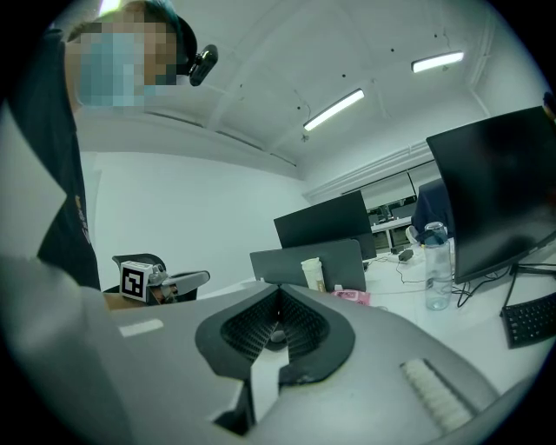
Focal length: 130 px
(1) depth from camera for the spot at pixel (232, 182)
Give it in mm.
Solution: 2208 mm
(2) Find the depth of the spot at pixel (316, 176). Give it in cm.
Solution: 359.7 cm
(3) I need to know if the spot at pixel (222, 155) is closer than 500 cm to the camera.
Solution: yes
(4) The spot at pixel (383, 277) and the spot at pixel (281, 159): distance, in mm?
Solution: 3776 mm
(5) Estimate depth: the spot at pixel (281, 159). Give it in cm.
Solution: 365.0 cm
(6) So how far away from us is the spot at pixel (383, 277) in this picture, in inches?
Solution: 21.2 in
